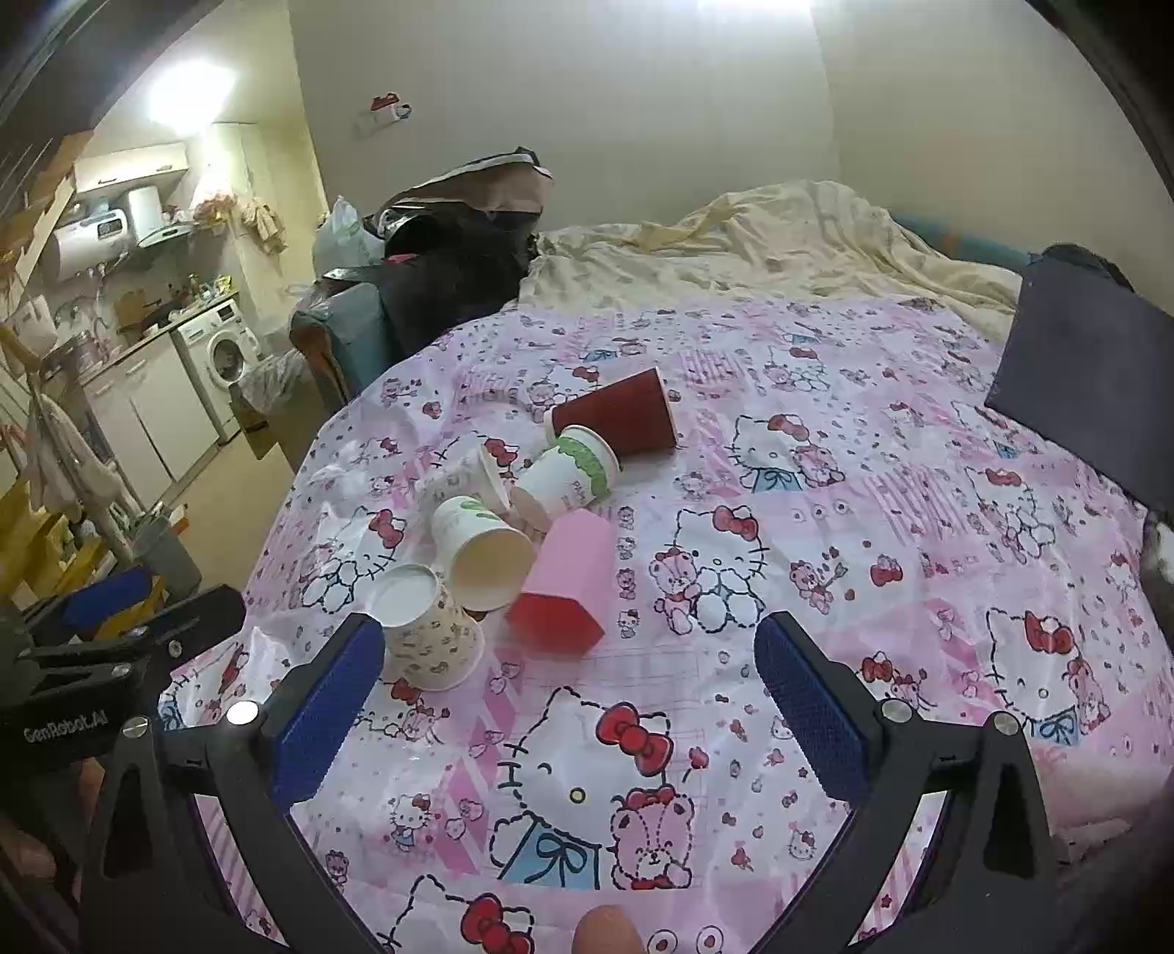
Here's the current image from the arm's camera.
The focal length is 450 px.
Which image direction, right or left, takes a centred tool away from the pink Hello Kitty cloth at (841, 481)?
Answer:
left
Suppose a laser rangefinder on the camera measures both. Which reflection returns later, the pale yellow cartoon-print paper cup at (434, 641) or the patterned paper cup at (577, 472)?
Answer:
the patterned paper cup
If this photo were printed across a two-page spread, which page would the pink Hello Kitty cloth at (841, 481) be on, right or left?
Answer:
right
